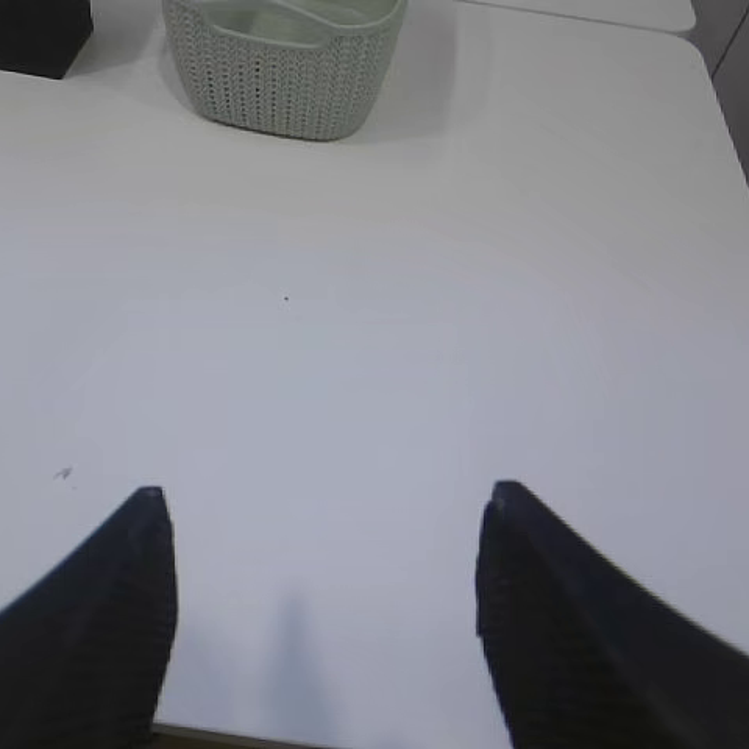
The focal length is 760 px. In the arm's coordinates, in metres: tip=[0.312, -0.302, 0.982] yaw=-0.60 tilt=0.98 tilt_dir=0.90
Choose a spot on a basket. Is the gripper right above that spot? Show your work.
Basket: pixel (294, 69)
Spot straight below the gripper: (263, 697)
Gap right in the image ≈ 0.009 m
Gap up in the image ≈ 0.346 m
Image right, in the arm's axes = (cos(yaw), sin(yaw)) = (cos(-0.60), sin(-0.60)) = (0.825, -0.565)
Image up, in the arm's axes = (-sin(yaw), cos(yaw)) = (0.565, 0.825)
Move = gap right × image right + gap up × image up = 0.009 × (0.825, -0.565) + 0.346 × (0.565, 0.825) = (0.203, 0.280) m
Goal = tip + move = (0.312, -0.302) + (0.203, 0.280) = (0.515, -0.022) m
Length of the move = √(0.203² + 0.280²) = 0.346 m
Lined up (within 0.02 m)? 0.346 ≥ 0.02, so no
